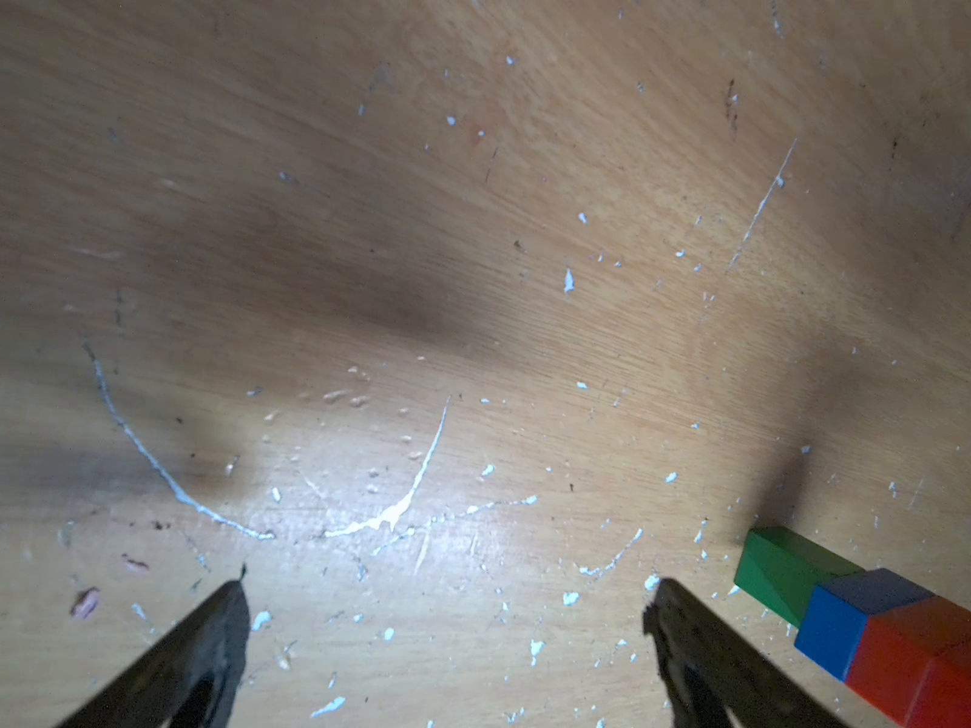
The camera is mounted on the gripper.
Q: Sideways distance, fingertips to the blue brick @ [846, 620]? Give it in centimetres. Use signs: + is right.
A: 17.5
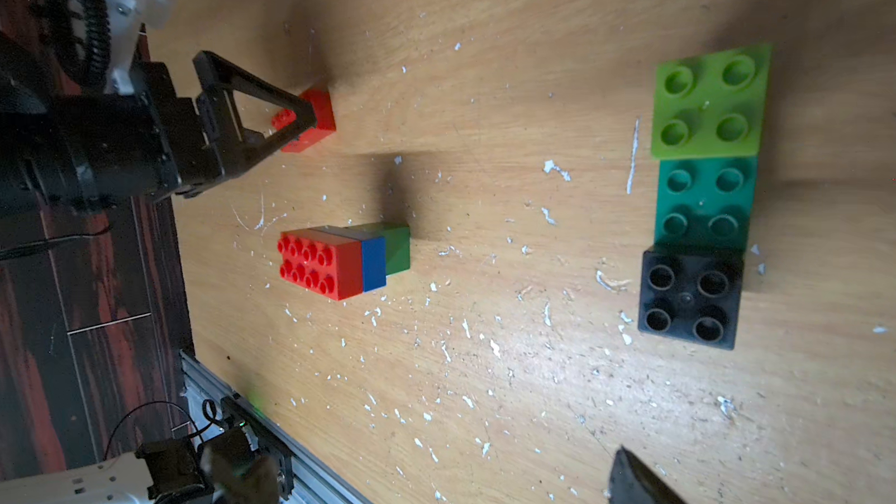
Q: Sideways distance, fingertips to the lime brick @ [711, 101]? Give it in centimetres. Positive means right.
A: 9.0
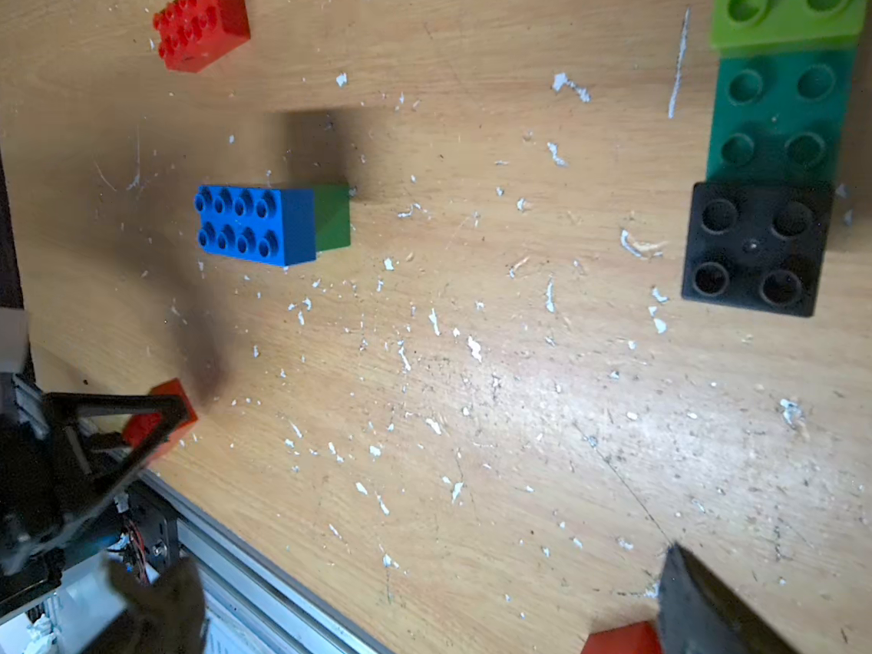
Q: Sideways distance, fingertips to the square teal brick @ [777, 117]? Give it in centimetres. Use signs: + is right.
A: 9.7
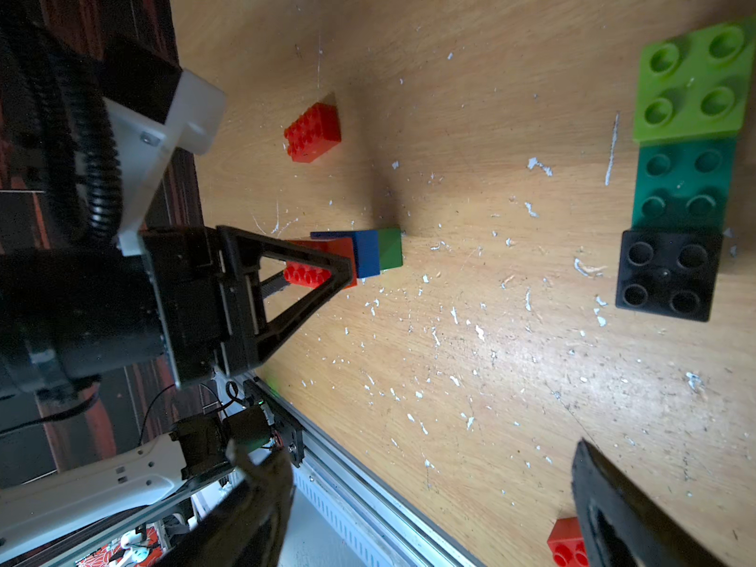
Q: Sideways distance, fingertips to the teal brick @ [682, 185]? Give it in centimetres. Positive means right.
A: 10.4
